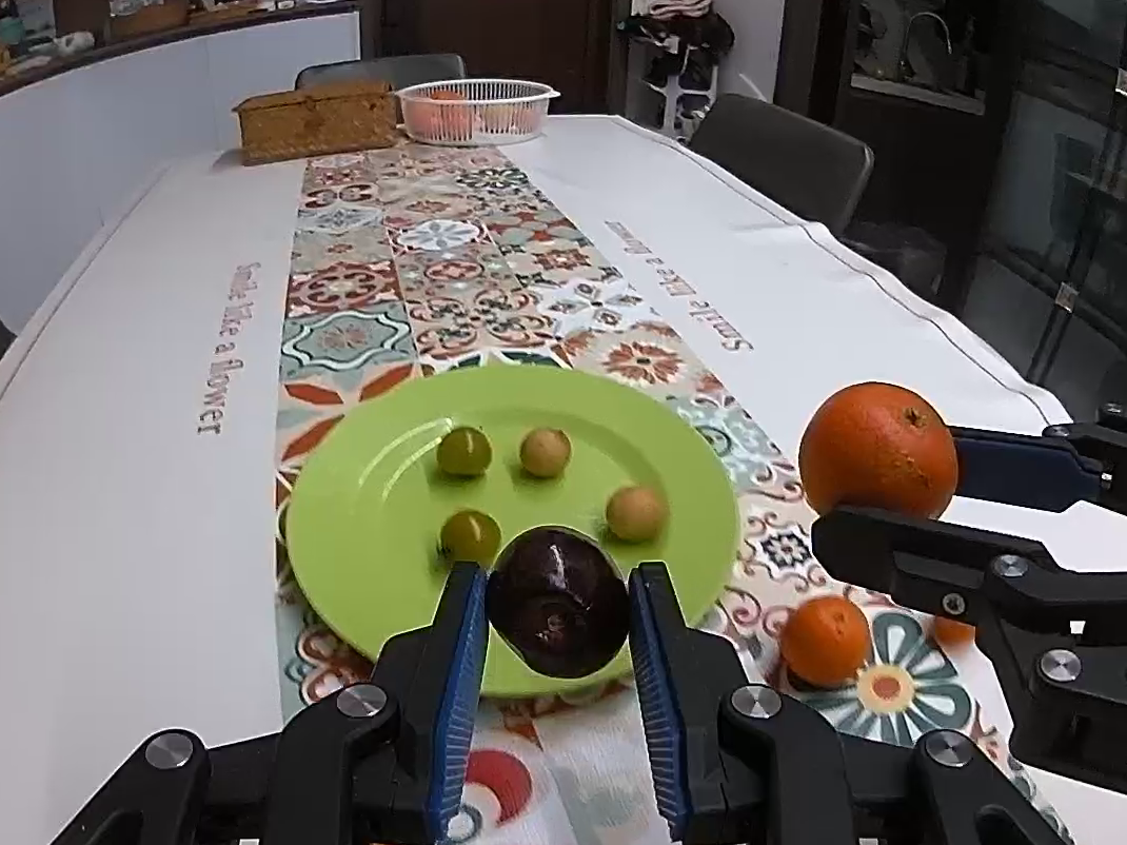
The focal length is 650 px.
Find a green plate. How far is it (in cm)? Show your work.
Pixel: (368, 510)
Endpoints: (285, 527), (728, 478)
Apparent size = √((728 - 285)² + (527 - 478)²) = 446 px
Real size ≈ 22.1 cm
Depth = focal length × real size / apparent size = 650 × 22.1 / 446 = 32.2 cm
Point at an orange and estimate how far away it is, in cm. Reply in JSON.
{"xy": [877, 448], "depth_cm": 12.7}
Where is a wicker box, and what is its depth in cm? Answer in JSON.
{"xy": [351, 115], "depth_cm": 89.5}
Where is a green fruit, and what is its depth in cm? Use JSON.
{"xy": [468, 534], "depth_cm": 27.9}
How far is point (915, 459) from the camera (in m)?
0.124
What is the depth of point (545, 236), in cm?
63.0
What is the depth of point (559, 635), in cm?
11.1
